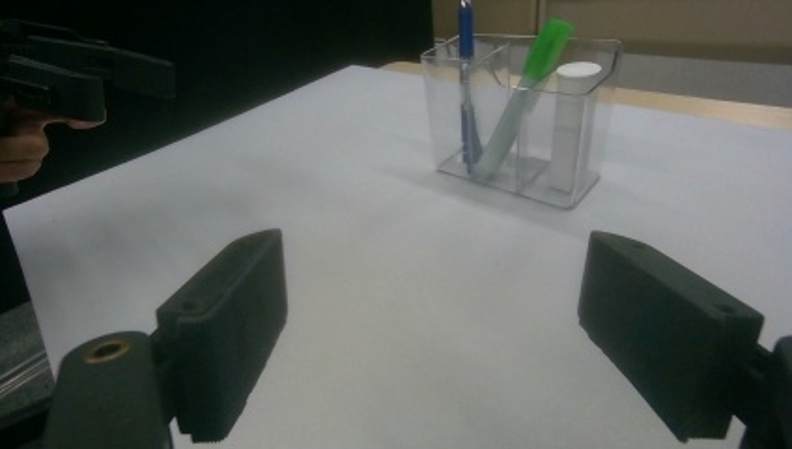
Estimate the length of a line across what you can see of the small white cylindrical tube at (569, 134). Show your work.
Actual span ≈ 8.5 cm
Edges: (562, 190), (580, 62)
Span in pixels = √((580 − 562)² + (190 − 62)²) = 129 px
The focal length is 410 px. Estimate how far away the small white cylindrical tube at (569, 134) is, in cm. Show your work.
Distance = focal length × actual span ÷ span in pixels = 410 × 8.5 ÷ 129 = 27.0 cm
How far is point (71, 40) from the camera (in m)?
0.277
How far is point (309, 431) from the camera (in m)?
0.192
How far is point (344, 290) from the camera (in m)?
0.264
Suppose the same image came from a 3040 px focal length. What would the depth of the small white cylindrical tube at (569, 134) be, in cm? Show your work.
Distance = focal length × actual span ÷ span in pixels = 3040 × 8.5 ÷ 129 = 200.3 cm
